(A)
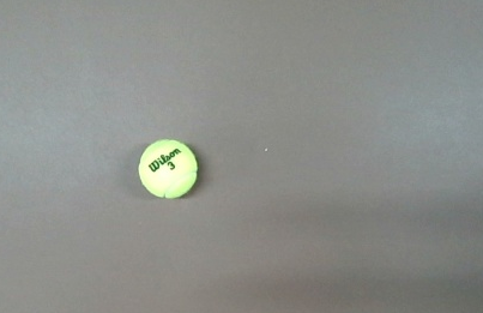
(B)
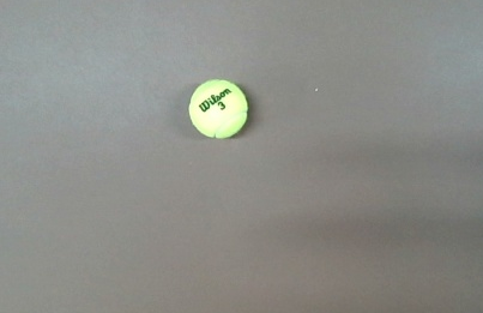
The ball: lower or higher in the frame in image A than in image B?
lower
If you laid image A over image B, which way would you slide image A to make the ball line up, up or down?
up
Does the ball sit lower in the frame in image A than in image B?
yes
